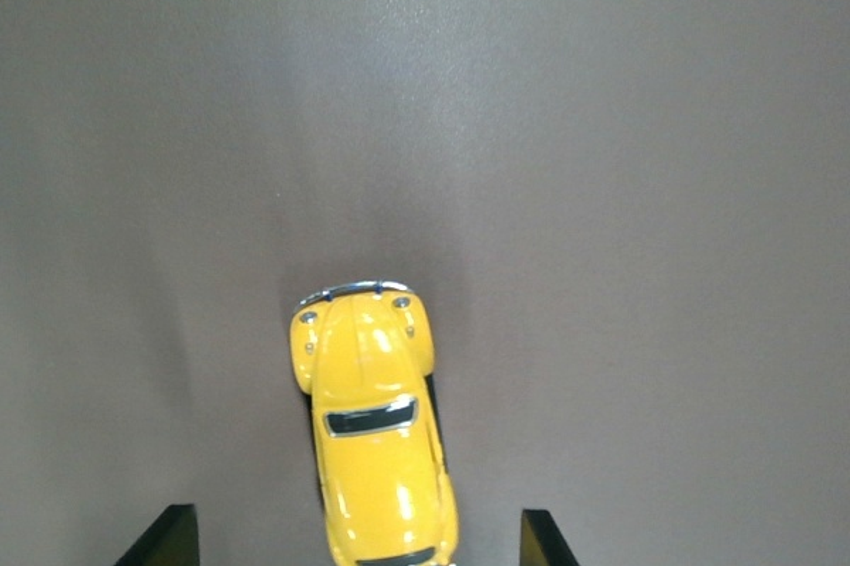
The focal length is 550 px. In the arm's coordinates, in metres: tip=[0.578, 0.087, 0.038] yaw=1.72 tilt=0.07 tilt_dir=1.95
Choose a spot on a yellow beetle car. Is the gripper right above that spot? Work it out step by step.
Yellow beetle car: at (371, 443)
Spot straight below the gripper: (363, 505)
Offset right in the image ≈ 0.003 m
Offset up in the image ≈ 0.020 m
Image right, in the arm's axes = (cos(yaw), sin(yaw)) = (cos(1.72), sin(1.72)) = (-0.149, 0.989)
Image up, in the arm's axes = (-sin(yaw), cos(yaw)) = (-0.989, -0.149)
Move = offset right × image right + offset up × image up = 0.003 × (-0.149, 0.989) + 0.020 × (-0.989, -0.149) = (-0.020, 0.000) m
New position = tip + move = (0.578, 0.087) + (-0.020, 0.000) = (0.558, 0.087) m
Distance to move = √((-0.020)² + 0.000²) = 0.02000 m
Lined up (within 0.02 m)? 0.02000 ≥ 0.02, so no
